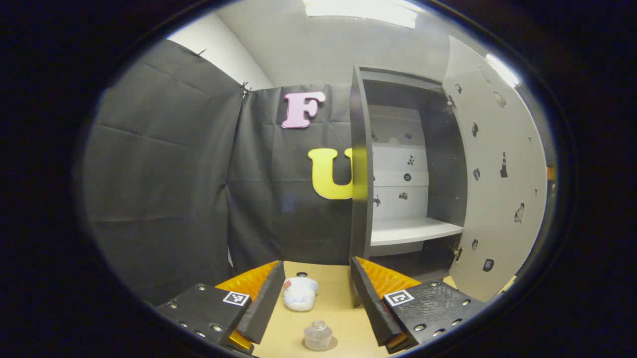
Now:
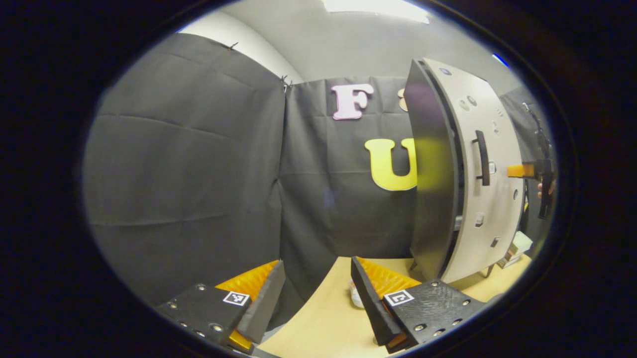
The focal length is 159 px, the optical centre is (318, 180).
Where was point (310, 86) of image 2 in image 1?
[266, 93]
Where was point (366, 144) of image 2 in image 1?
[309, 153]
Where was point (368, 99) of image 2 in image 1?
[318, 107]
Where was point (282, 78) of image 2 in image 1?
[243, 85]
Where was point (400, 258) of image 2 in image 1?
[340, 265]
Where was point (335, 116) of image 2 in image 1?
[283, 125]
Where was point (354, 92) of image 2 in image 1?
[306, 101]
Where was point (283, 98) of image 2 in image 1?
[240, 105]
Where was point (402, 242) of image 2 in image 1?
[344, 249]
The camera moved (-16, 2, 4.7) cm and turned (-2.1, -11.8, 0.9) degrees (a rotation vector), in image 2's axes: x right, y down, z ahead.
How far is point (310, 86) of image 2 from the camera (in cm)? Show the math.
In image 1: (266, 93)
Lens distortion: too large to triangulate
Depth by eye ≈ 118.3 cm
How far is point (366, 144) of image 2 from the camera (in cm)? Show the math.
In image 1: (309, 153)
Lens distortion: too large to triangulate
Depth by eye ≈ 95.8 cm
